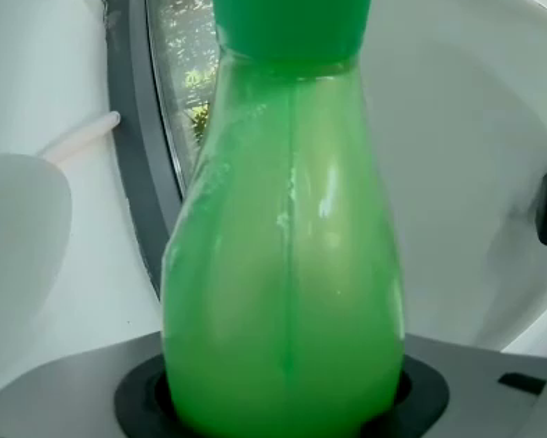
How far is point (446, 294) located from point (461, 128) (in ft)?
0.60

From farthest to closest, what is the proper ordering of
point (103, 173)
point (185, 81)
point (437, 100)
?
point (185, 81)
point (103, 173)
point (437, 100)

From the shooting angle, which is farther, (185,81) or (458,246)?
(185,81)

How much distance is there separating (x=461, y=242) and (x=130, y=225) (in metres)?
0.41

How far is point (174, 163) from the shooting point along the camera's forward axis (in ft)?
1.11

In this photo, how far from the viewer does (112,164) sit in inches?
9.80

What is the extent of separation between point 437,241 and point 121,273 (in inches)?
14.24

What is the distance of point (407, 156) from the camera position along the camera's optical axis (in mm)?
176

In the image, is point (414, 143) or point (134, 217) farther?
point (134, 217)

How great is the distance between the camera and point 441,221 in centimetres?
17.7

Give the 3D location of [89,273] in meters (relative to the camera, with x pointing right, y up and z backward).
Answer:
(-0.201, -0.059, -0.186)

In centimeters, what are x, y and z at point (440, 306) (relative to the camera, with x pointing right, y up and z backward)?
(18.0, -9.5, -18.0)

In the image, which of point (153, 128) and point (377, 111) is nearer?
point (377, 111)

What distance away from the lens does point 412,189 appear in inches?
6.97

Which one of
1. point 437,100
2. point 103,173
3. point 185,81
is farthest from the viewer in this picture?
point 185,81

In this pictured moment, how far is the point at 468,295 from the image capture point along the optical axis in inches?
7.05

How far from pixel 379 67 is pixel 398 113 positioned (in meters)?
0.05

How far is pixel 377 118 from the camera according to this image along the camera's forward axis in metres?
0.17

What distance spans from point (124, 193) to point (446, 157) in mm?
398

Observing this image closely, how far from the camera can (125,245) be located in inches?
9.72

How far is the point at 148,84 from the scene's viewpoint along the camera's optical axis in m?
0.29

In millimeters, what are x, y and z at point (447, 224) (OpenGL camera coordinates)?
(177, -5, -177)

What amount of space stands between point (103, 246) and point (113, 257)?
0.062 ft
